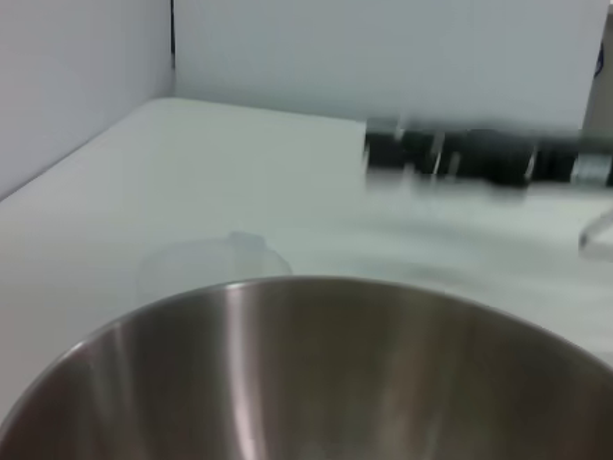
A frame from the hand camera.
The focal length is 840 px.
### What's the camera depth reading for pixel x=431, y=50, in centimetres?
Maybe 77.3 cm.

### Estimate, in the real 3D scene, the distance from pixel x=84, y=377 to pixel x=373, y=227. I need it in centimetres.
Roughly 33.6 cm in a straight line.

### In this photo, does pixel x=439, y=357 lie less than 21 cm from the point the shot was taken from? Yes or no?
no

### Camera-to-pixel x=77, y=163 range, in centimetres?
Around 67.7 cm.

### I want to know how far pixel x=373, y=227 is from the camera. I need it in centimetres.
Around 60.1 cm.

### Quick one: pixel x=84, y=377 or pixel x=331, y=17, which is farther out from the camera?
Pixel x=331, y=17 lies farther out.

